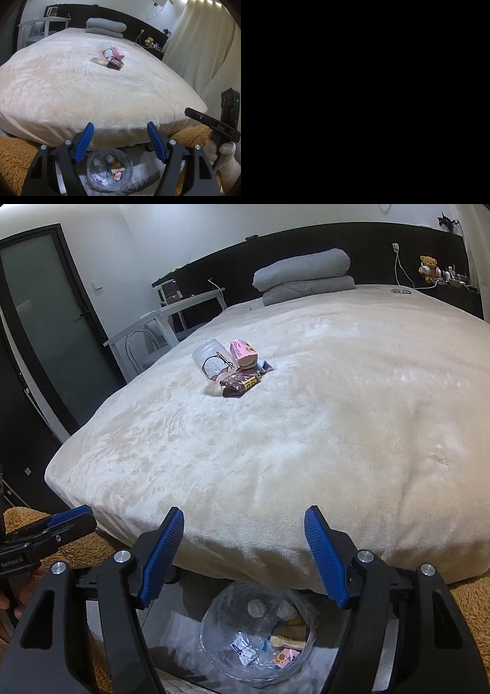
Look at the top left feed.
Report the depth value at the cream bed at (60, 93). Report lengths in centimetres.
18.8 centimetres

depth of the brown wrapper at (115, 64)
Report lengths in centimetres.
33.6 centimetres

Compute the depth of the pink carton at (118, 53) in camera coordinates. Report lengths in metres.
0.347 metres

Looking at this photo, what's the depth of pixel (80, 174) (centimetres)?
38.7 centimetres

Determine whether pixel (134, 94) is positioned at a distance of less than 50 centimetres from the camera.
yes

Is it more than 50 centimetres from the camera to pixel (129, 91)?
no

